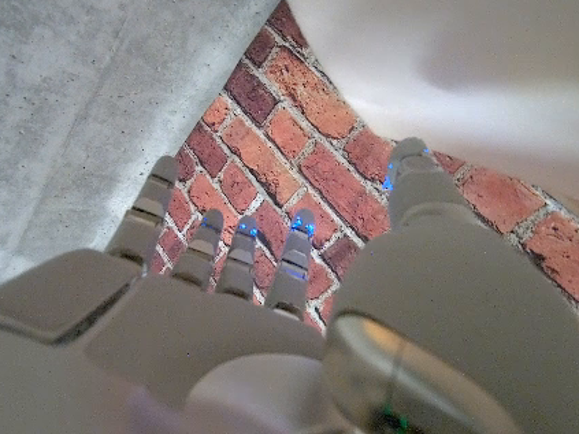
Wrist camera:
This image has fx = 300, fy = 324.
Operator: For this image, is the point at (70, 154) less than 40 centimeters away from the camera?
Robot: No
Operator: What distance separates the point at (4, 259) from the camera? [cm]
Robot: 60.9 centimeters
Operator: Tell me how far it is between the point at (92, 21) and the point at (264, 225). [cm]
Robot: 40.5 centimeters
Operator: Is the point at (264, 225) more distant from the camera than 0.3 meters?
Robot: Yes
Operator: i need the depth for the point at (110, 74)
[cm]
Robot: 51.6 centimeters
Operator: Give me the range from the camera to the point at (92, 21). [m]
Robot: 0.444 meters
